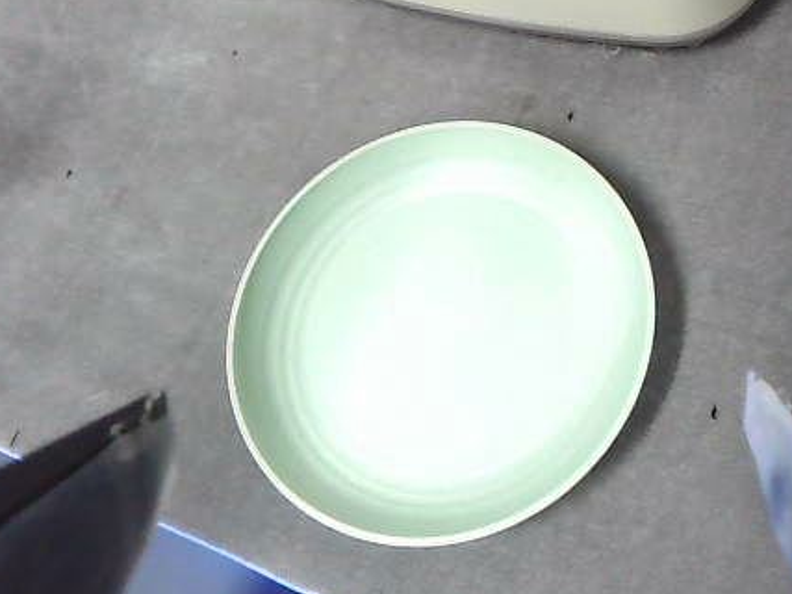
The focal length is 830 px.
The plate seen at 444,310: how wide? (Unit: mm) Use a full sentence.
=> The plate seen at 444,310 measures 196 millimetres across.
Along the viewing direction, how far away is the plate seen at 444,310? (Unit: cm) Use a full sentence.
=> The distance from the camera to the plate seen at 444,310 is 39.5 centimetres.
